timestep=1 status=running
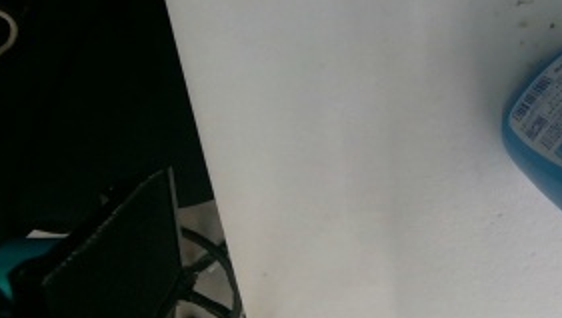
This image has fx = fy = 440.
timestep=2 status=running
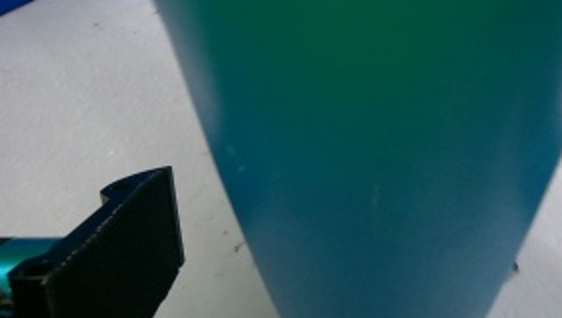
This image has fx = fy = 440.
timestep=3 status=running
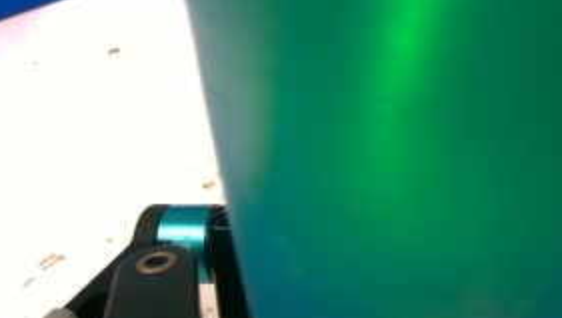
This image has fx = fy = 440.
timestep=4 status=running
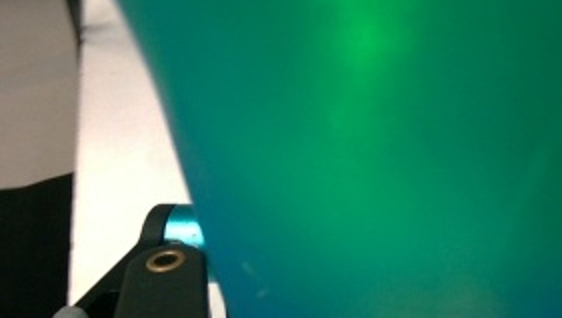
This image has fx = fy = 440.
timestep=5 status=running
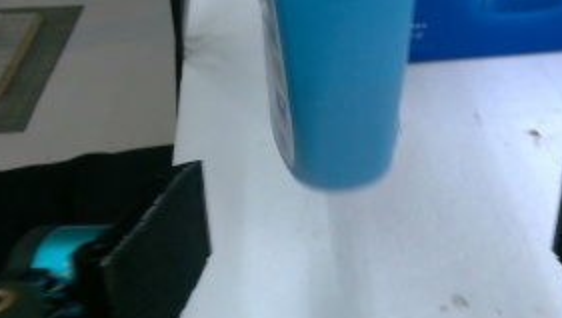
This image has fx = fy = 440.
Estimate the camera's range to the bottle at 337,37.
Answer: Somewhere near 13 centimeters.
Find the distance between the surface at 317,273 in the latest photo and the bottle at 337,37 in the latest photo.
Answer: Just about 16 centimeters.
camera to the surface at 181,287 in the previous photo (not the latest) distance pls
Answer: I'd estimate 7 centimeters.
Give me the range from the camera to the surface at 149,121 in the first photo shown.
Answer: 34 centimeters.
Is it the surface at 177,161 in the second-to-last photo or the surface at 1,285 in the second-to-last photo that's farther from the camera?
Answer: The surface at 1,285 in the second-to-last photo is more distant.
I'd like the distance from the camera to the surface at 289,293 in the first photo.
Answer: That's 29 centimeters.
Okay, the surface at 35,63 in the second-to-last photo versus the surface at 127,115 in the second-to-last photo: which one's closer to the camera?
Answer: It's the surface at 127,115 in the second-to-last photo.
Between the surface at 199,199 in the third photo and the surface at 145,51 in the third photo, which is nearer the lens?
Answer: I'd say the surface at 199,199 in the third photo.
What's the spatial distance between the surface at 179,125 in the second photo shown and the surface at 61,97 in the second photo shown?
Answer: Close to 8 centimeters.
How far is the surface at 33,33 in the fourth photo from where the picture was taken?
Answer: It's 155 centimeters away.
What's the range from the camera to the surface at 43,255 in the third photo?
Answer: Estimated at 18 centimeters.
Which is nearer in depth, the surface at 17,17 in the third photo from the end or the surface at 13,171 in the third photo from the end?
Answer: Closer: the surface at 13,171 in the third photo from the end
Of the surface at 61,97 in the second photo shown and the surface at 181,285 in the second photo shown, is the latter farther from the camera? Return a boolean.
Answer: False
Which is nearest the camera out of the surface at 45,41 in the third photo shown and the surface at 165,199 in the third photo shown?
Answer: The nearer one is the surface at 165,199 in the third photo shown.
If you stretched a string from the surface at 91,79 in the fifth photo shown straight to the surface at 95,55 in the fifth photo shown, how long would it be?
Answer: Roughly 12 centimeters in a straight line.
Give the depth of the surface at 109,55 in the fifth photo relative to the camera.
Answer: Somewhere near 141 centimeters.
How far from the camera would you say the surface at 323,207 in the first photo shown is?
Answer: It's about 26 centimeters away.
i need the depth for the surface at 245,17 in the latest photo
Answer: Around 41 centimeters.
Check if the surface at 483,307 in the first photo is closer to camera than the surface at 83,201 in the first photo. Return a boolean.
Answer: True
